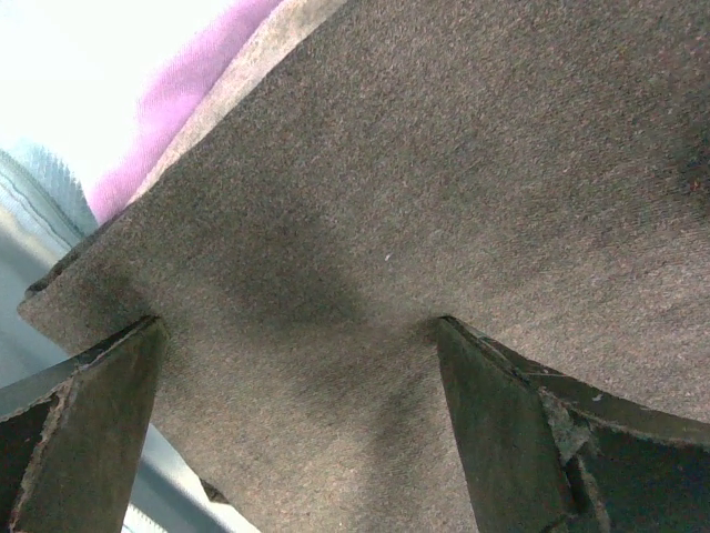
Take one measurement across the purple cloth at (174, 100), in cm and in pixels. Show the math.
Actual size ≈ 1.5 cm
Opposite edges: (152, 83), (191, 113)
Apparent size = √((191 - 152)² + (113 - 83)²) = 49 px
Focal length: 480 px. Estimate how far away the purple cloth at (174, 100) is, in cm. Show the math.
Depth = focal length · actual size / apparent size = 480 · 1.5 / 49 = 14.7 cm
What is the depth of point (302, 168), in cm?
12.6
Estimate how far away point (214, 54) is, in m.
0.14
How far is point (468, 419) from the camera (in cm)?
12.0
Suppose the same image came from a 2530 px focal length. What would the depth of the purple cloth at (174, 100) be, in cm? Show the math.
Depth = focal length · actual size / apparent size = 2530 · 1.5 / 49 = 77.4 cm
